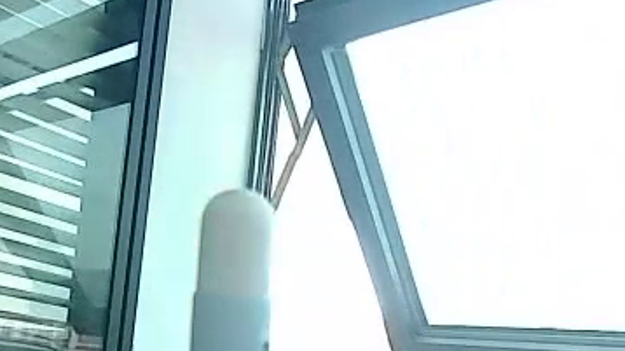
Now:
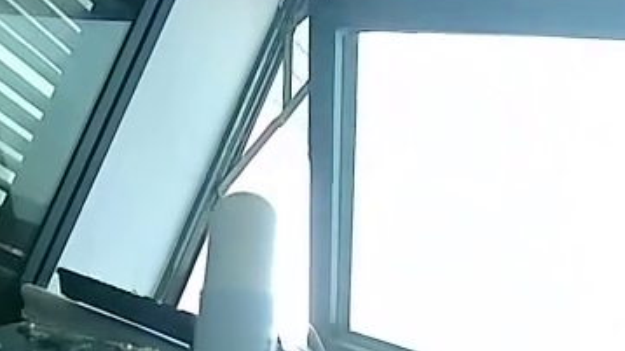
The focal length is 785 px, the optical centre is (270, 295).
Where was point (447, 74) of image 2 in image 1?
[446, 55]
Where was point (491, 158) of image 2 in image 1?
[512, 122]
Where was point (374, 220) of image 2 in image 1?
[416, 211]
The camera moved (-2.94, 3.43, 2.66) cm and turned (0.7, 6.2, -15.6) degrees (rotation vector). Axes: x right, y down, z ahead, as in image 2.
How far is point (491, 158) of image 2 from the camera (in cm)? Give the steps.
Match in image 1: (512, 122)
Lens distortion: small
Corrected for the turn = (512, 122) rotated by (-0.7, -6.2, 15.6) degrees = (457, 195)
Parallax in y = 195 − 158 = 37 px
Pixels from centre = 195 − 295 = -100 px
Depth = (focal length × move down − pixels from centre × move ahead) ÷ parallax = (785 × 3.43 − (-100) × 2.66) ÷ 37 = (2692.55 − (-266)) ÷ 37 = 2958.55 ÷ 37 = 80.0 cm
